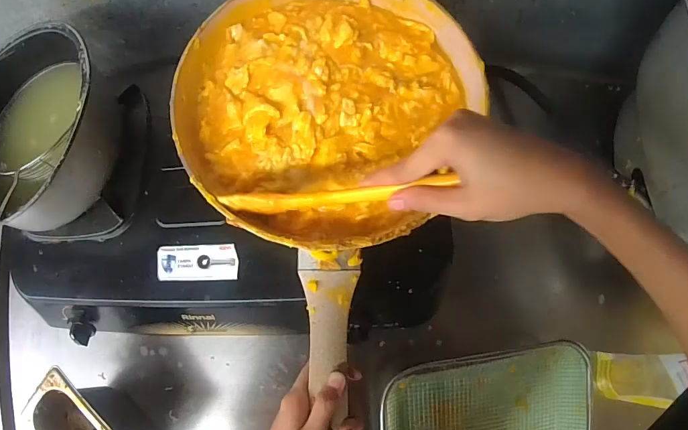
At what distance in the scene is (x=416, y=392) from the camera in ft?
1.65

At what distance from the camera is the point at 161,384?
497 millimetres

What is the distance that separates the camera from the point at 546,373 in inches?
19.79

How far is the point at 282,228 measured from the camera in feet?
1.21

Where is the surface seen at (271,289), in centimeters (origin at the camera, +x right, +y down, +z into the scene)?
(-7.8, 8.1, 43.7)

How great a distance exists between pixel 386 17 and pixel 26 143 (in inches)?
18.06

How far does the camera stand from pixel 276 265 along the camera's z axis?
43.9 cm

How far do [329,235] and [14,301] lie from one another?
1.901ft

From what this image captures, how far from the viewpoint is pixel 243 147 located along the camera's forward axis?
0.38 metres

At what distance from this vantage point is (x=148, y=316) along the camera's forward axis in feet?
1.50

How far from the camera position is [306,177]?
378 millimetres

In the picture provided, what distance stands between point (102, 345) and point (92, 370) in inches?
1.78

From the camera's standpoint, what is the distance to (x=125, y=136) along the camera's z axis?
46.2 cm

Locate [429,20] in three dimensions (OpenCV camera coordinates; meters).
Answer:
(0.097, -0.212, 0.410)

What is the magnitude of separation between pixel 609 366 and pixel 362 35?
0.55 m

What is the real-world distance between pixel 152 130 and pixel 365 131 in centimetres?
27.9

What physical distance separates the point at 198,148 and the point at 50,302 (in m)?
0.31

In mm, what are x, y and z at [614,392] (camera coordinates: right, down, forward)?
(400, 256, 465)
